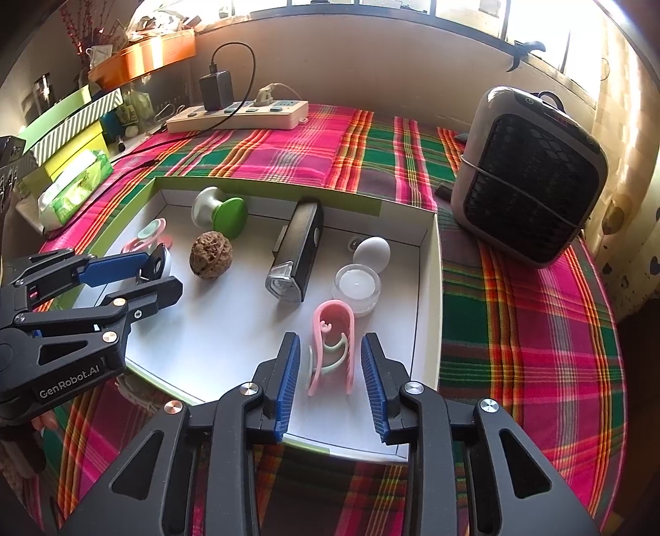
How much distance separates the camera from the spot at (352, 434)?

0.110 metres

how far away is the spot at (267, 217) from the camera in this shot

0.193 metres

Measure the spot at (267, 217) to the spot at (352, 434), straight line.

0.162 metres

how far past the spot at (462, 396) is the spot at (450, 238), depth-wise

0.072 metres

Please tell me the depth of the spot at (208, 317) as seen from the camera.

0.145 metres

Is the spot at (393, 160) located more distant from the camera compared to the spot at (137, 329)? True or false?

true

